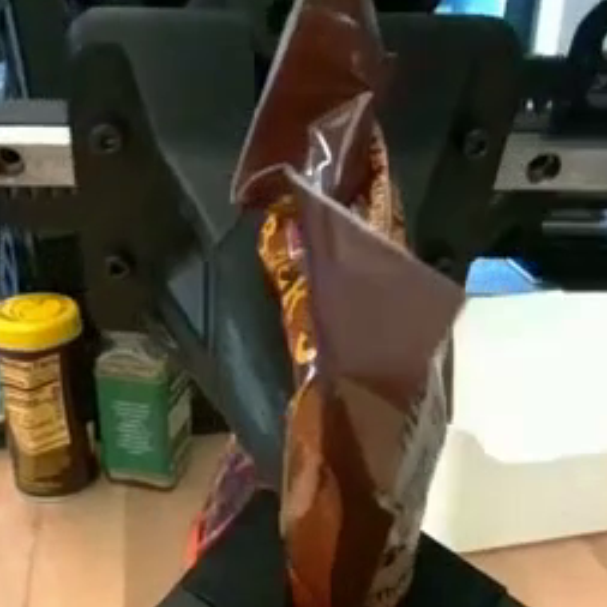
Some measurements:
[request] How much is the width of the yellow-capped spice jar seen at <32, 322>?
[reply] 39 mm
[request] Which is the more faraway one, the packet seen at <368, 303> or the yellow-capped spice jar seen at <32, 322>?
[reply] The yellow-capped spice jar
[request] If you stretched a string from the yellow-capped spice jar seen at <32, 322> straight to the packet seen at <368, 303>, how long would it be?
[reply] 344 mm
[request] The yellow-capped spice jar seen at <32, 322> — real length?
[reply] 114 mm
